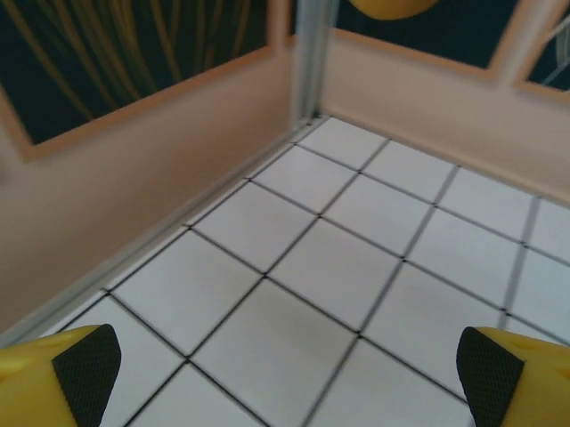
does the spot at <30, 344> sit closer to the lens than the pale wooden wall at <134, 187> does
a: Yes
b: No
a
does the spot at <512, 62> sit closer to the lens than the metal corner post at <312, 53> does
a: No
b: Yes
b
does the spot at <470, 261> sit closer to the lens than the spot at <177, 307> does
a: No
b: Yes
a
does the spot at <505, 135> sit closer to the lens than the spot at <100, 77> does
a: Yes
b: No
b
So how far is the spot at <470, 261> from the spot at <100, 77>?
a: 7.4 inches
b: 31.5 inches
c: 15.3 inches
c
need distance the metal corner post at <312, 53> to the pale wooden wall at <134, 187>
a: 12.7 inches
b: 6.8 inches
a
What distance separates the spot at <100, 122> from the camera?
a: 2.5 inches
b: 4.2 inches
c: 7.2 inches
d: 12.2 inches
d
Between the spot at <512, 62> and the spot at <177, 307>, how far is it?
a: 4.7 inches
b: 9.2 inches
c: 17.8 inches
c
